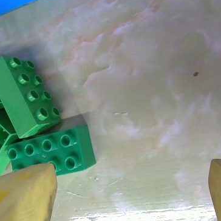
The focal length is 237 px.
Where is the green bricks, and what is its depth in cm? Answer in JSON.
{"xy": [23, 95], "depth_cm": 17.5}
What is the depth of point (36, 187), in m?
0.08
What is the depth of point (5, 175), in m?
0.08
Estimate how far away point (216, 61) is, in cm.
16.6
